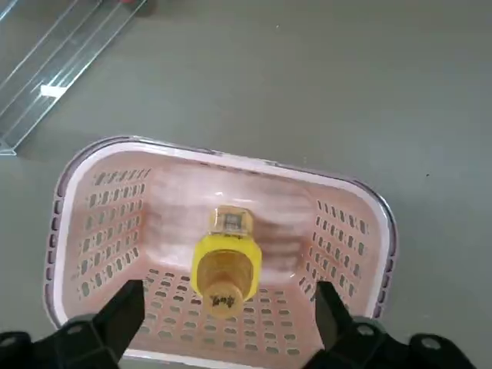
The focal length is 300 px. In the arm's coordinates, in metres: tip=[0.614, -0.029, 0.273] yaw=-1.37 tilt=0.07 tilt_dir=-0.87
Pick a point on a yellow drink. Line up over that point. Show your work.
Yellow drink: at (227, 265)
Going straight down, the gripper lands at: (232, 229)
Error right in the picture ≈ -0.005 m
Error up in the picture ≈ -0.017 m
Picture right, in the arm's axes = (cos(yaw), sin(yaw)) = (cos(-1.37), sin(-1.37)) = (0.199, -0.980)
Picture up, in the arm's axes = (-sin(yaw), cos(yaw)) = (0.980, 0.199)
Move = error right · picture right + error up · picture up = -0.005 · (0.199, -0.980) + (-0.017) · (0.980, 0.199) = (-0.018, 0.002) m
New position = tip + move = (0.614, -0.029) + (-0.018, 0.002) = (0.596, -0.027) m
Length of the move = √((-0.018)² + 0.002²) = 0.018 m
Lined up to begin with (within 0.02 m)? 0.018 < 0.02, so yes
